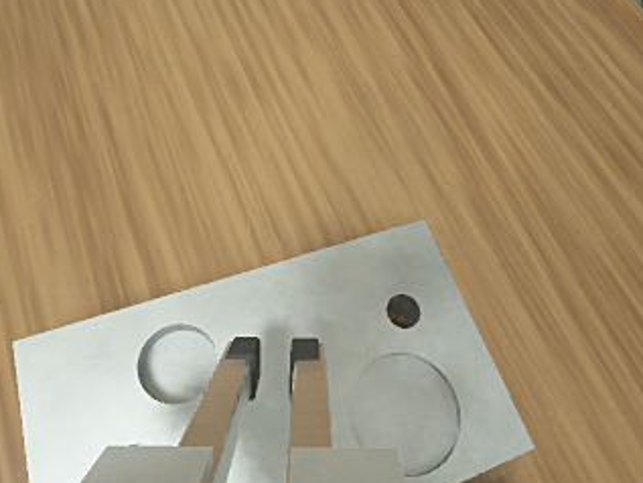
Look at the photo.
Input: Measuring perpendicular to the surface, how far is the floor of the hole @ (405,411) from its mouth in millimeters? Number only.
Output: 4
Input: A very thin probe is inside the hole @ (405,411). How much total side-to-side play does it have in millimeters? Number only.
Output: 48
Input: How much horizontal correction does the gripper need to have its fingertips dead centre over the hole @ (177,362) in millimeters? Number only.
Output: 38
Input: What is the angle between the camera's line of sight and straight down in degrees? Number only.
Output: 23
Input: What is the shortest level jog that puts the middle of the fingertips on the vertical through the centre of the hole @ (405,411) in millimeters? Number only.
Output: 58
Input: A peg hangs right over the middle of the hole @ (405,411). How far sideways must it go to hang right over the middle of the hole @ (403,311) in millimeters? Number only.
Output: 42
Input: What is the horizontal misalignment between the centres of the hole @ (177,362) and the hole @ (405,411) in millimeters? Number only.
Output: 96
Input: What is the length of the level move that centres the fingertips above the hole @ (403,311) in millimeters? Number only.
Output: 66
